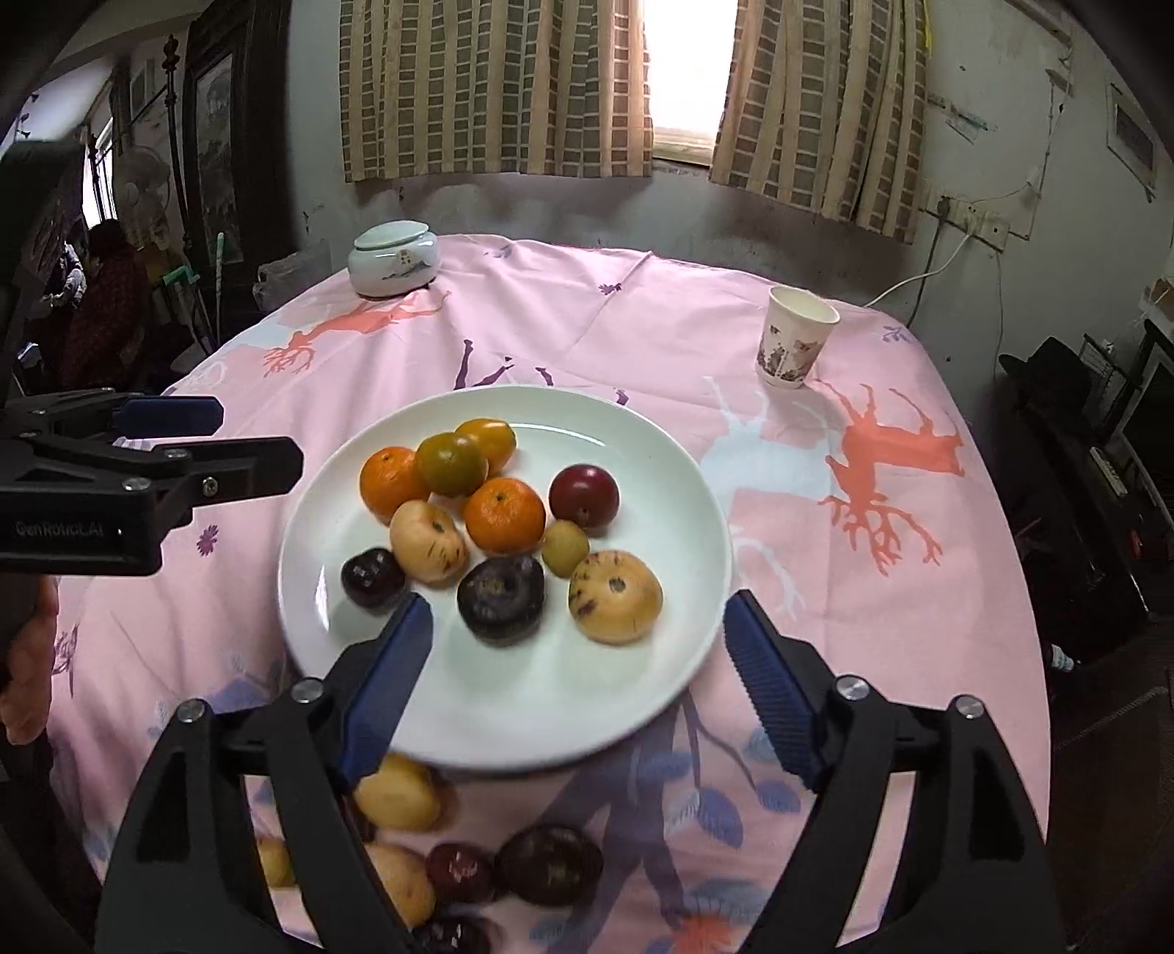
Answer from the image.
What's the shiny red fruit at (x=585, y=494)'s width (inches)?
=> 1.6 in
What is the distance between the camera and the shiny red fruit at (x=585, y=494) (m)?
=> 0.248 m
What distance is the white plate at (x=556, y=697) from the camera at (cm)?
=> 19.9 cm
